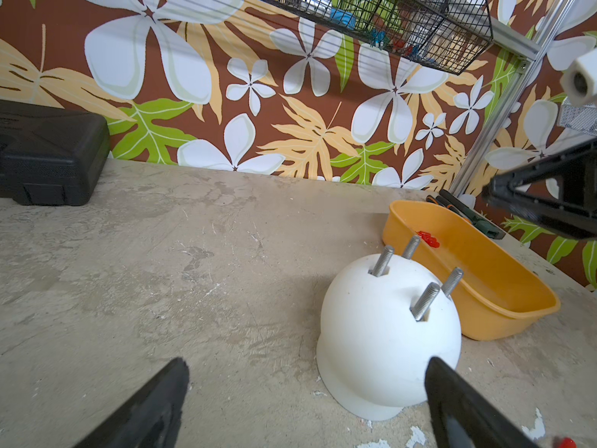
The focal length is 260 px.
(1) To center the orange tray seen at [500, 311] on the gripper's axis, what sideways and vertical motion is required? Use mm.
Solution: 213 millimeters right; 121 millimeters down
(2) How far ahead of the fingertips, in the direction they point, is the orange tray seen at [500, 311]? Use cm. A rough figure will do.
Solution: 15 centimeters
